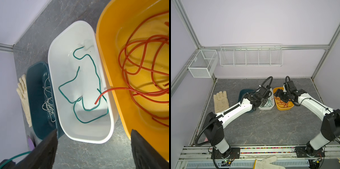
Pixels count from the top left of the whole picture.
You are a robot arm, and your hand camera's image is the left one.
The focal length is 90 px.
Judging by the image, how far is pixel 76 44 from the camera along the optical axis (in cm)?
27.0

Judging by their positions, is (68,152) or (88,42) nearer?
(88,42)

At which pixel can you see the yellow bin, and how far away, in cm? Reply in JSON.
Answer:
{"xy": [109, 51], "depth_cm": 18.5}

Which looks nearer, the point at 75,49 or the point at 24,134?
the point at 75,49

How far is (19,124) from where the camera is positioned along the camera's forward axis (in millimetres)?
633

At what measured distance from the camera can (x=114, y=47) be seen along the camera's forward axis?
0.658 ft

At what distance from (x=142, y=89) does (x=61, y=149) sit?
1.239ft

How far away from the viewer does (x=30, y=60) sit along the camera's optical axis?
49.7 cm

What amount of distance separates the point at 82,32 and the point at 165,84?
0.200 metres

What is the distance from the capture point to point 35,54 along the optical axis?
1.512ft

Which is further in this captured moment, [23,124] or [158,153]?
[23,124]

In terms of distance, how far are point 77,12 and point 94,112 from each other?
0.279 metres

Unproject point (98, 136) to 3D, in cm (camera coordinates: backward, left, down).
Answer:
(-20.5, -3.2, 10.3)

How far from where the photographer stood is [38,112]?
0.401 metres

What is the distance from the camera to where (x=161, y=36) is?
0.152 meters

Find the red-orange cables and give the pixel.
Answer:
(118, 88)

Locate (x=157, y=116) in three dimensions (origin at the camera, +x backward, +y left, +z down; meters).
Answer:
(-0.172, -0.141, 0.057)

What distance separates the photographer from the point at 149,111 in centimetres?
18.0

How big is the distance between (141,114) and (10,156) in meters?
0.739
